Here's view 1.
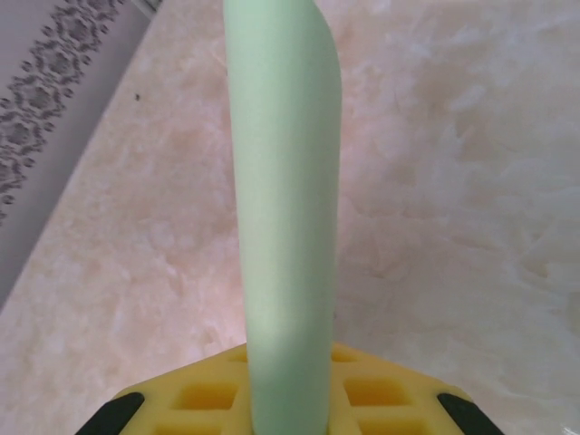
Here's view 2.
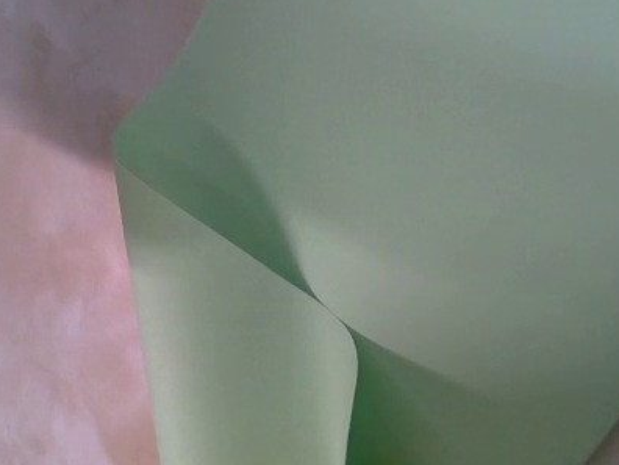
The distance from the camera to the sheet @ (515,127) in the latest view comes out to 7.7 centimetres.
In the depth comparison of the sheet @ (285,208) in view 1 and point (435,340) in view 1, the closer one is the sheet @ (285,208) in view 1.
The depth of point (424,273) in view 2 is 8.5 centimetres.
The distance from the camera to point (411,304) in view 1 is 21.6 centimetres.
